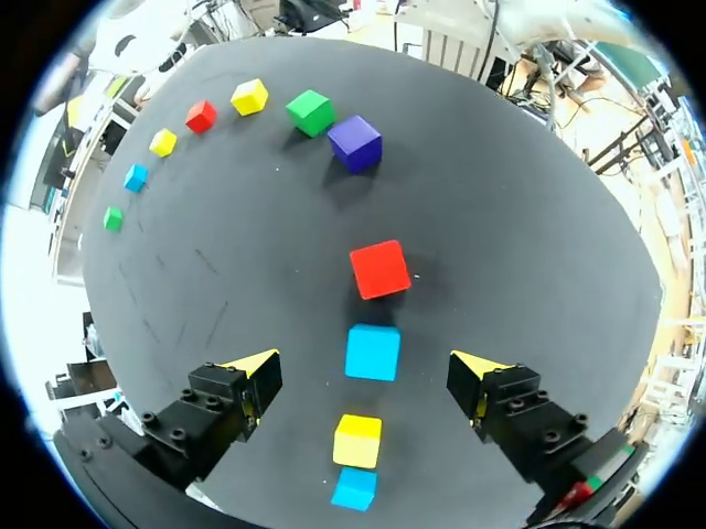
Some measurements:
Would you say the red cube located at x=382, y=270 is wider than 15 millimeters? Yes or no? Yes.
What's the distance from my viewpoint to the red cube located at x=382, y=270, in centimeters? 13.5 centimeters from the camera.
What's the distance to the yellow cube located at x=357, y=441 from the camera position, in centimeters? Somewhere near 12.3 centimeters.
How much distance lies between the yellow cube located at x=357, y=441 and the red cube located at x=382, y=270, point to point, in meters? Close to 0.115 meters.
